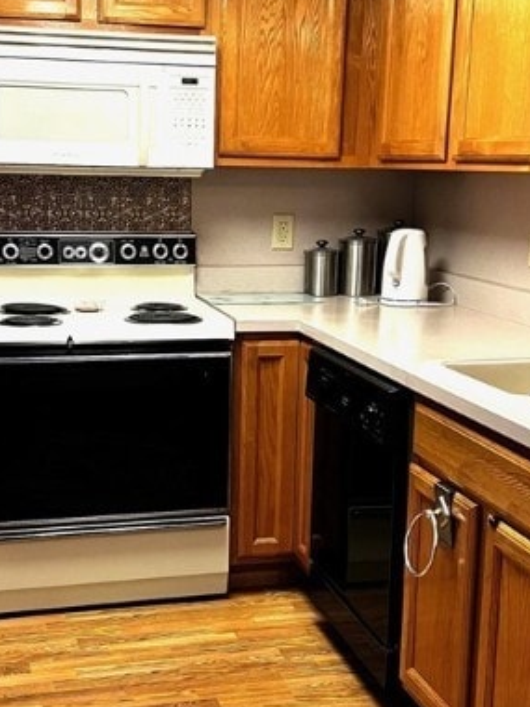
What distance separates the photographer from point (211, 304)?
3308 mm

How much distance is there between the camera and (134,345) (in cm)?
288

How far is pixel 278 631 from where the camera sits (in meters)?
2.96

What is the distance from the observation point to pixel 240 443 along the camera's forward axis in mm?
3074

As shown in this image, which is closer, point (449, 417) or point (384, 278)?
point (449, 417)

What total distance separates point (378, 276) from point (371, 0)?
910mm

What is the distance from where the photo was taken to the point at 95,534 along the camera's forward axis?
9.76 feet

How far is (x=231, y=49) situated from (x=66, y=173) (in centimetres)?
66

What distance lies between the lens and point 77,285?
3363 mm

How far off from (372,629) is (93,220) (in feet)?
5.46

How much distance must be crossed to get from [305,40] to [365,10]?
23cm

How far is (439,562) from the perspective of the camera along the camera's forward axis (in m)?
2.20

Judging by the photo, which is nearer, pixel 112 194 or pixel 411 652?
pixel 411 652

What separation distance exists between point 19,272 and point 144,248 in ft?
1.40

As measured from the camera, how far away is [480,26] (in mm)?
2683

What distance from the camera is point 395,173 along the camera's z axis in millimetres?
3713

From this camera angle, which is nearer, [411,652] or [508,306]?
[411,652]

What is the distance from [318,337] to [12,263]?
110cm

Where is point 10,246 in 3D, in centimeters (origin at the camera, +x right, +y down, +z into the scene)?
(-84, -35, 328)

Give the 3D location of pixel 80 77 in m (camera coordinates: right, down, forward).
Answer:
(-0.55, -0.82, 2.98)

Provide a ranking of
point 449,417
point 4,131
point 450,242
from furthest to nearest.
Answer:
1. point 450,242
2. point 4,131
3. point 449,417

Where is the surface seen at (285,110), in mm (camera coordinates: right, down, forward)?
(64, -775, 3244)

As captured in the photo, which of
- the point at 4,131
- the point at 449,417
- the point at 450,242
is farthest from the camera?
the point at 450,242
